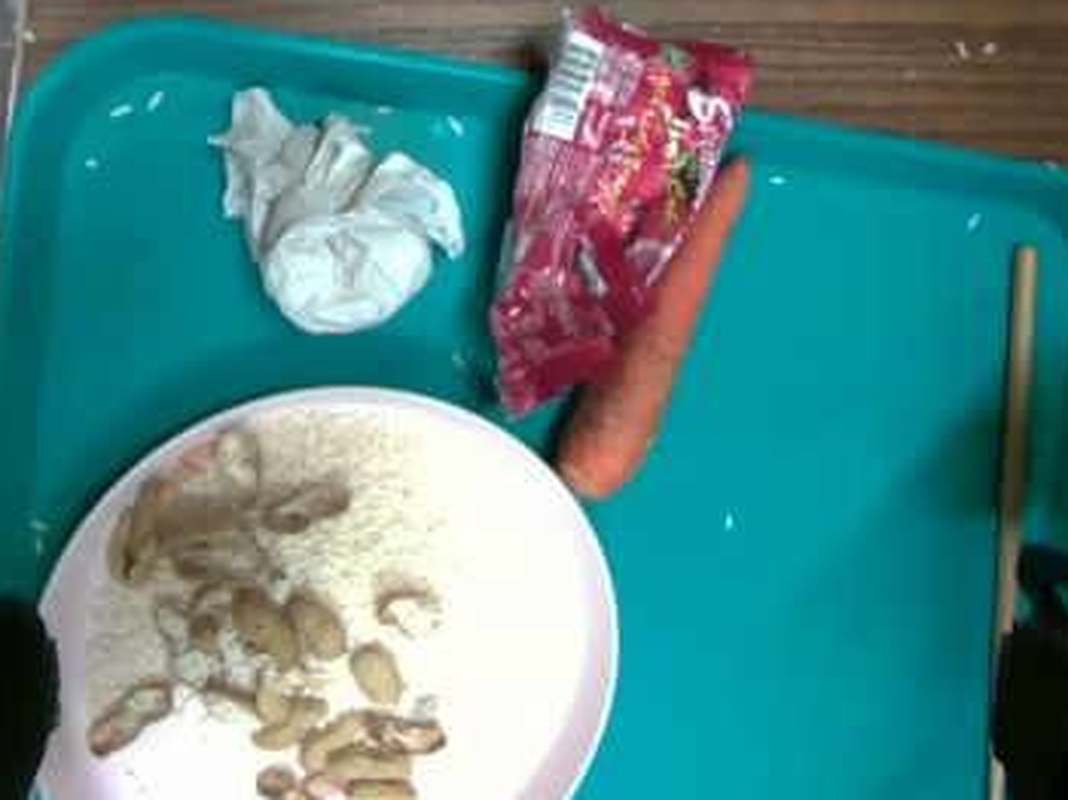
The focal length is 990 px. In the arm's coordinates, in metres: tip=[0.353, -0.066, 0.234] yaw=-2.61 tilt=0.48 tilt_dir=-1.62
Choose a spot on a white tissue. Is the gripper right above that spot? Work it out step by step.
White tissue: pixel (346, 218)
Going straight down, the gripper lands at: (319, 358)
Error right in the image: about 0.006 m
Error up in the image: about 0.045 m
Image right, in the arm's axes = (cos(yaw), sin(yaw)) = (cos(-2.61), sin(-2.61)) = (-0.862, -0.507)
Image up, in the arm's axes = (-sin(yaw), cos(yaw)) = (0.507, -0.862)
Move = error right * image right + error up * image up = 0.006 * (-0.862, -0.507) + 0.045 * (0.507, -0.862) = (0.018, -0.042) m
Target = tip + move = (0.353, -0.066) + (0.018, -0.042) = (0.371, -0.108) m
Distance to move = sqrt(0.018^2 + (-0.042)^2) = 0.046 m
Lined up (within 0.02 m)? 0.046 >= 0.02, so no
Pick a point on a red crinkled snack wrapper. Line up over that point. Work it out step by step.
Red crinkled snack wrapper: pixel (636, 111)
Going straight down, the gripper lands at: (319, 358)
Error right in the image: about 0.097 m
Error up in the image: about 0.081 m
Image right, in the arm's axes = (cos(yaw), sin(yaw)) = (cos(-2.61), sin(-2.61)) = (-0.862, -0.507)
Image up, in the arm's axes = (-sin(yaw), cos(yaw)) = (0.507, -0.862)
Move = error right * image right + error up * image up = 0.097 * (-0.862, -0.507) + 0.081 * (0.507, -0.862) = (-0.043, -0.119) m
Target = tip + move = (0.353, -0.066) + (-0.043, -0.119) = (0.310, -0.185) m
Distance to move = sqrt((-0.043)^2 + (-0.119)^2) = 0.127 m
Lined up before moving (within 0.02 m)? 0.127 >= 0.02, so no
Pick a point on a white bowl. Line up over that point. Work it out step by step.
White bowl: pixel (529, 593)
Going straight down, the gripper lands at: (319, 358)
Error right in the image: about 0.070 m
Error up in the image: about -0.081 m
Image right, in the arm's axes = (cos(yaw), sin(yaw)) = (cos(-2.61), sin(-2.61)) = (-0.862, -0.507)
Image up, in the arm's axes = (-sin(yaw), cos(yaw)) = (0.507, -0.862)
Move = error right * image right + error up * image up = 0.070 * (-0.862, -0.507) + (-0.081) * (0.507, -0.862) = (-0.101, 0.034) m
Target = tip + move = (0.353, -0.066) + (-0.101, 0.034) = (0.252, -0.032) m
Distance to move = sqrt((-0.101)^2 + 0.034^2) = 0.107 m
Lined up before moving (within 0.02 m)? 0.107 >= 0.02, so no
